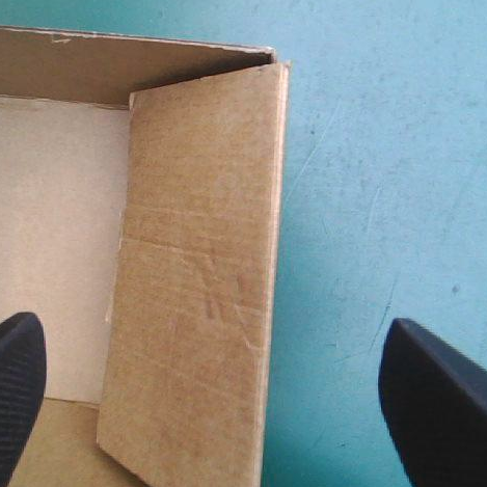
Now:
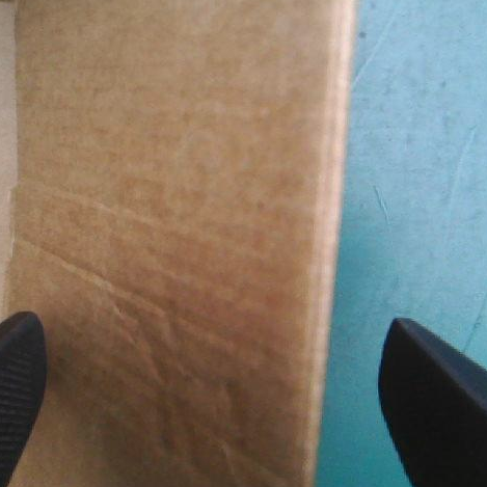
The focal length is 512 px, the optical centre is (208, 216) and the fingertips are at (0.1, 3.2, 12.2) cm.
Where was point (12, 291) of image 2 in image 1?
[120, 267]
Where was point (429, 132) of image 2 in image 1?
[353, 189]
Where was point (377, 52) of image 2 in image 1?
[321, 142]
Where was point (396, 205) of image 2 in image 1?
[335, 232]
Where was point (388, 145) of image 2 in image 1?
[329, 196]
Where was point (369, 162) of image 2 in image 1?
[318, 206]
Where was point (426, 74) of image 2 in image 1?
[350, 155]
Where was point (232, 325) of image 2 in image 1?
[239, 252]
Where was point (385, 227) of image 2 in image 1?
[329, 246]
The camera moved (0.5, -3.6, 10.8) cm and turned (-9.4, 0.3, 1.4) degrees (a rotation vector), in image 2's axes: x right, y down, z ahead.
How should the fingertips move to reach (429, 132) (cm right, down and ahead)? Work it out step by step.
Same point in image 1: (353, 189)
Lens distortion: small
Without the rotation = (353, 189) rotated by (9.4, -0.3, -1.4) degrees = (352, 100)
Shift in x = 352 - 429 = -77 px
Pixels from centre = 352 - 208 = 144 px
Depth = (focal length * move right - pixels from centre * move ahead) / shift = (512 * 0.5 - 144 * 10.8) / (-77) = (256 - 1555.2) / (-77) = -1299.2 / (-77) = 16.9 cm
Right of the camera = (x - centre x) * depth / focal length = (429 - 208) * 16.9 / 512 = 7.3 cm
Down from the camera = (y - centre y) * depth / focal length = (132 - 216) * 16.9 / 512 = -2.8 cm
From the fingertips = (right, down, depth) - fingertips = (7.3, -2.8, 16.9) - (0.1, 3.2, 12.2) = (7.2, -6.0, 4.7) cm
Between the fingers? no
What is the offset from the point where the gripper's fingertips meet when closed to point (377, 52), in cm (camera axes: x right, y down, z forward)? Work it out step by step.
Same point in image 1: (321, 142)
Lens distortion: small
Without the rotation = (321, 142) rotated by (9.4, -0.3, -1.4) degrees = (320, 51)
Shift in x = 320 - 377 = -57 px
Pixels from centre = 320 - 208 = 112 px
Depth = (focal length * move right - pixels from centre * move ahead) / shift = (512 * 0.5 - 112 * 10.8) / (-57) = (256 - 1209.6) / (-57) = -953.6 / (-57) = 16.7 cm
Right of the camera = (x - centre x) * depth / focal length = (377 - 208) * 16.7 / 512 = 5.5 cm
Down from the camera = (y - centre y) * depth / focal length = (52 - 216) * 16.7 / 512 = -5.3 cm
From the fingertips = (right, down, depth) - fingertips = (5.5, -5.3, 16.7) - (0.1, 3.2, 12.2) = (5.4, -8.5, 4.5) cm
Between the fingers? no
